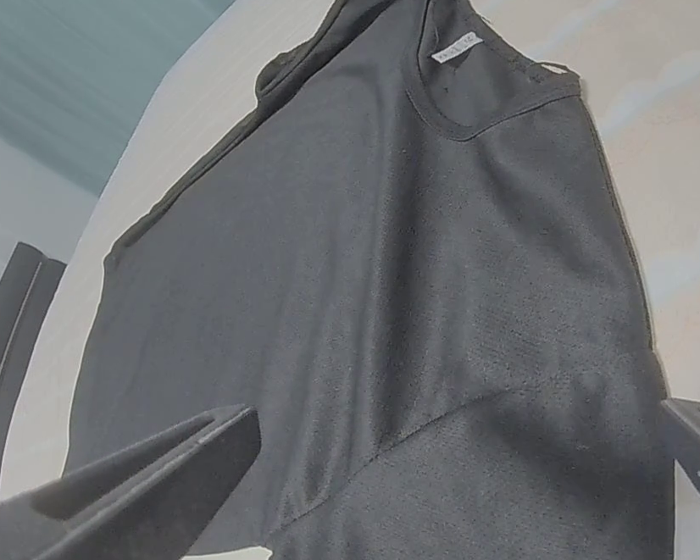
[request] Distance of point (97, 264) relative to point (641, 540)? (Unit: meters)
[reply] 0.846 m.
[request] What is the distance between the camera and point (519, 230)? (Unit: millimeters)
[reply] 172 mm.
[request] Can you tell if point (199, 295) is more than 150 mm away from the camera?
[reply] Yes.
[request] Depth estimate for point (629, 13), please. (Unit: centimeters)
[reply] 16.8 cm.
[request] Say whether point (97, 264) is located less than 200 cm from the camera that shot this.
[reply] Yes.
